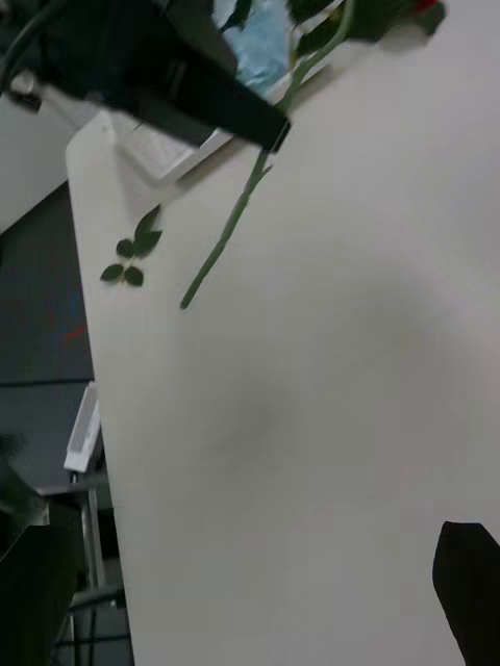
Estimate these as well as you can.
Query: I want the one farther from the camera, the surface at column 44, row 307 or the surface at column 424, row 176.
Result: The surface at column 44, row 307
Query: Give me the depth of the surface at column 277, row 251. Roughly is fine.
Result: Roughly 515 mm
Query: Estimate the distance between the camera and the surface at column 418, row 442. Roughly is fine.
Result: Roughly 351 mm
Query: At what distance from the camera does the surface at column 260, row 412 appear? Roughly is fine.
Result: Roughly 437 mm
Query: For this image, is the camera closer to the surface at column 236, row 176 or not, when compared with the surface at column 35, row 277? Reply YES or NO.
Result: YES
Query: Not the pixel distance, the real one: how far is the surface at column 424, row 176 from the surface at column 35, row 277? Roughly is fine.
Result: Roughly 2357 mm
